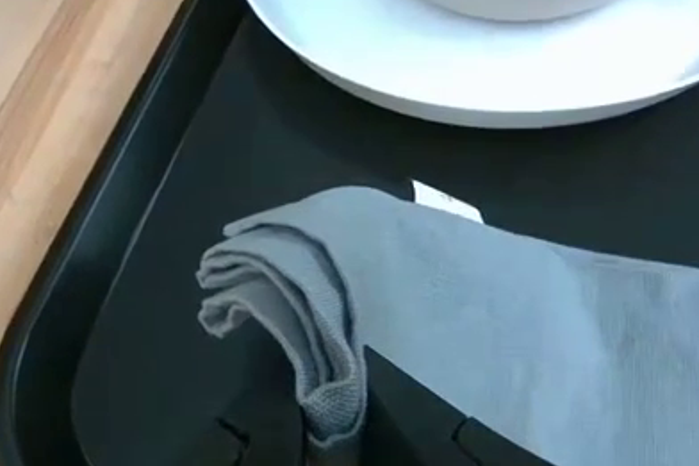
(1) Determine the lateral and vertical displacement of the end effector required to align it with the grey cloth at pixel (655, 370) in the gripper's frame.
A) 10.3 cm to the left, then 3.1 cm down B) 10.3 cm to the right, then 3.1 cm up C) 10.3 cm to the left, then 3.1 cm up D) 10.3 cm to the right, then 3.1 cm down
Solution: D)
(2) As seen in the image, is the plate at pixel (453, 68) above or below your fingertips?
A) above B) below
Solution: A)
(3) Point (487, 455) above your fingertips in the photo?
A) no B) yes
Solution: A)
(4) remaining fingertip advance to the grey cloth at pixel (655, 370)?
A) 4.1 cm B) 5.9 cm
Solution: B)
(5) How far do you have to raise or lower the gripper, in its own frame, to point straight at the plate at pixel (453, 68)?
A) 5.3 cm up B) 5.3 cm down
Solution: A)
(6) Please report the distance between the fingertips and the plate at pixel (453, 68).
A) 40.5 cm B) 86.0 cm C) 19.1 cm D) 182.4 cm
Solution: C)
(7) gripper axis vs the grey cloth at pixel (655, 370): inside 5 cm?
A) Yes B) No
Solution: B)
